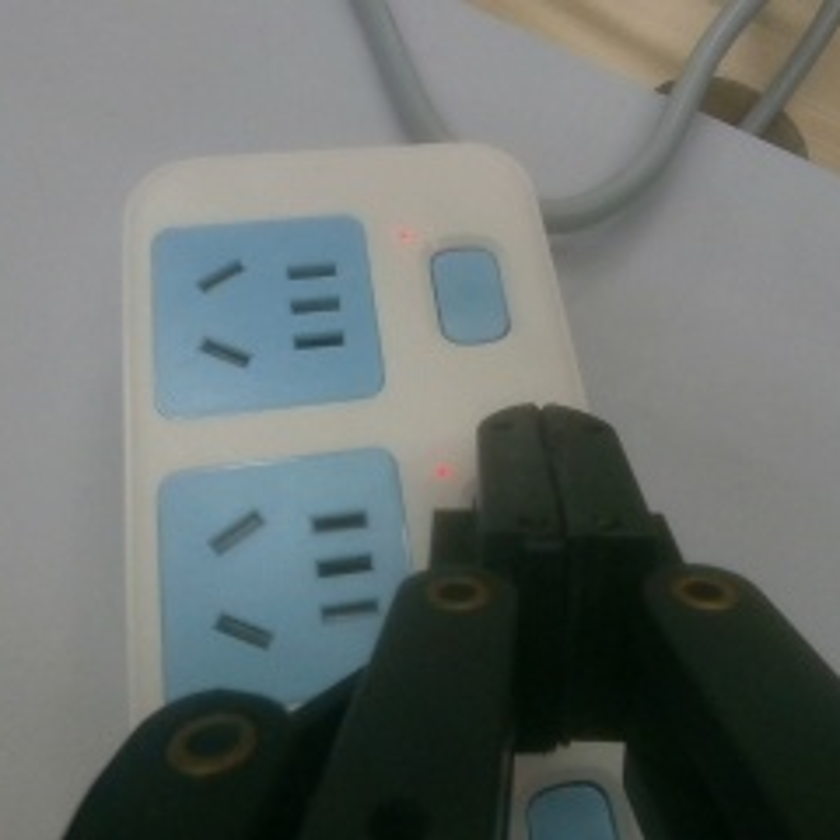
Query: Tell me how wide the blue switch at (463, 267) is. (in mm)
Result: 11 mm
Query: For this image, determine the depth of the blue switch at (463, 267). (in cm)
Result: 12.8 cm
